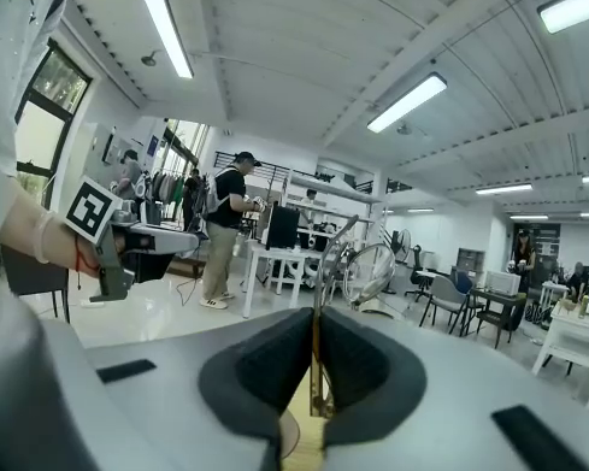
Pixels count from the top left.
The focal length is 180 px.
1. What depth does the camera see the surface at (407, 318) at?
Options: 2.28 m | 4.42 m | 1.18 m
2.28 m
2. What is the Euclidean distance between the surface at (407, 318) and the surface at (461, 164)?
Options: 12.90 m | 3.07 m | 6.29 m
3.07 m
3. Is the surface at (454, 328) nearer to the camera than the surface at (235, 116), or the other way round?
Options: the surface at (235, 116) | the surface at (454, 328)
the surface at (454, 328)
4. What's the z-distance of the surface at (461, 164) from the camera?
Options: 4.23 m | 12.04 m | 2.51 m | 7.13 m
2.51 m
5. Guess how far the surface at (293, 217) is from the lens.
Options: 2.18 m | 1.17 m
2.18 m
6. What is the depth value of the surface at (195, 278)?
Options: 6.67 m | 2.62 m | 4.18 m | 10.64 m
2.62 m
